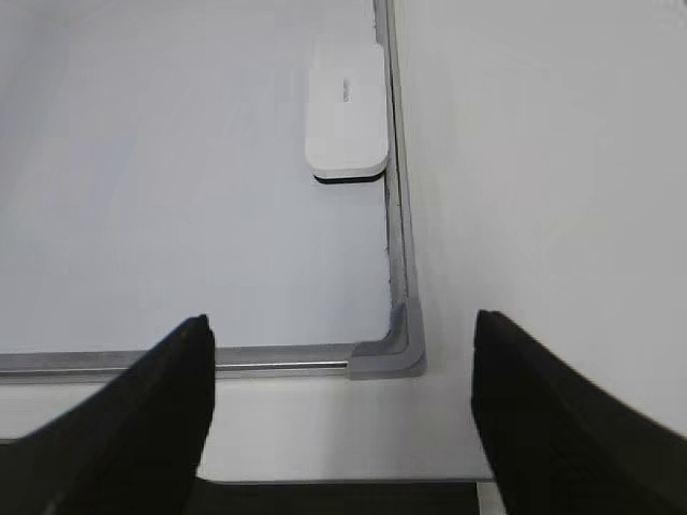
Q1. Report the depth value at the point at (134,111). Use meters. A rough figure will do.
A1. 0.46 meters

Q2. Given the point at (462,190) and the point at (442,488), return the one farther from the camera.
A2. the point at (462,190)

Q3. camera to the point at (127,449) distance pls
Use meters. A rough figure will do.
A3. 0.08 meters

Q4. If you stretched a string from the point at (462,190) straight to the point at (540,259), how long would it be? Use meters. A rough figure will do.
A4. 0.08 meters

Q5. What depth would a depth sensor at the camera report for the point at (225,296)? Use meters. A rough figure will do.
A5. 0.36 meters

Q6. the camera and the point at (540,259) less than 0.68 meters apart?
A6. yep

Q7. The point at (134,111) from the point at (442,488), distance? Use meters. A rough figure will do.
A7. 0.39 meters

Q8. How far is it from the point at (421,306) over to the point at (225,296)? Use meters. A rough figure will do.
A8. 0.13 meters

